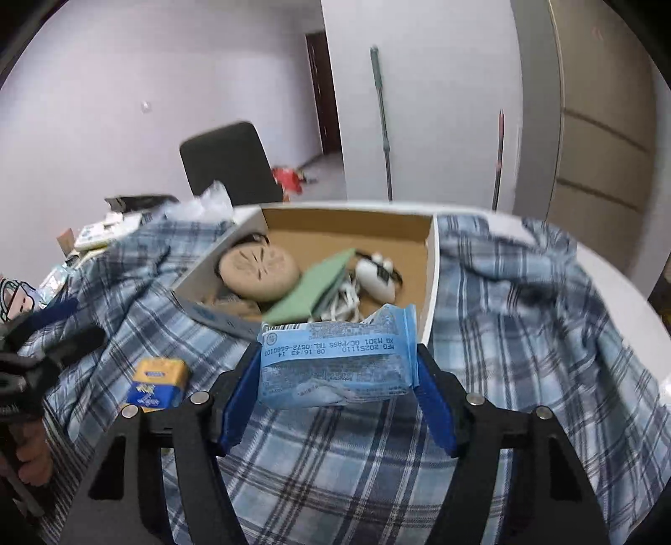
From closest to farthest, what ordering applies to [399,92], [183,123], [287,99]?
[399,92]
[183,123]
[287,99]

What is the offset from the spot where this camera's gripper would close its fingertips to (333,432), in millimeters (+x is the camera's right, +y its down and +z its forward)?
(-2, 66, 23)

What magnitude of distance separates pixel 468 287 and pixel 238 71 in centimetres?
284.1

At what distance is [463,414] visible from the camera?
2.67 inches

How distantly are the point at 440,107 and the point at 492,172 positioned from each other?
0.421 m

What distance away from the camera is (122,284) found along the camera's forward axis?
0.301m

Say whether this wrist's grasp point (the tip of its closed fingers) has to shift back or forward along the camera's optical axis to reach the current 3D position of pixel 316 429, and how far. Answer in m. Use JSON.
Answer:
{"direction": "forward", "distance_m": 0.025}

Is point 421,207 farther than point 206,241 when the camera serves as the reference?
Yes

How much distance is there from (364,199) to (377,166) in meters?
0.222

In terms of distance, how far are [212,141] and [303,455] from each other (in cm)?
109.2

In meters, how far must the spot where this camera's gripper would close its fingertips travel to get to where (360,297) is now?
0.120

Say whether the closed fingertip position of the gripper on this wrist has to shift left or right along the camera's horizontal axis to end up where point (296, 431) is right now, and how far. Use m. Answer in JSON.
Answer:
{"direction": "left", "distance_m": 0.027}

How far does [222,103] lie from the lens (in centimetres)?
179.2

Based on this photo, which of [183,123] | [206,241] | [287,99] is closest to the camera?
[206,241]

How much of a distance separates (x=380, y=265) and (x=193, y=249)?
0.265 meters

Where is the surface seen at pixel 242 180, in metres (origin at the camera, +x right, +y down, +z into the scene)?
(-0.395, -0.431, 1.008)

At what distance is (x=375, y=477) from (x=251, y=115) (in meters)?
2.920

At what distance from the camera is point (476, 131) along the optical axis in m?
0.953

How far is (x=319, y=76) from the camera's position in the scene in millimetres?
3033

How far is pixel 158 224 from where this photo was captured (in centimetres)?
34.1

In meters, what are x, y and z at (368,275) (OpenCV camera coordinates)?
(0.030, -0.004, 0.221)

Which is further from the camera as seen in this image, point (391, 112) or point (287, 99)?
point (287, 99)

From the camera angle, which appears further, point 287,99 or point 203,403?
point 287,99

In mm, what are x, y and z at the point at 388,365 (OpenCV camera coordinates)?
(22, 34, 97)

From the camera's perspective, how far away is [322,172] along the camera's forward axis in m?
3.138

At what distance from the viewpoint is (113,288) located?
297 mm

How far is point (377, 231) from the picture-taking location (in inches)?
12.23
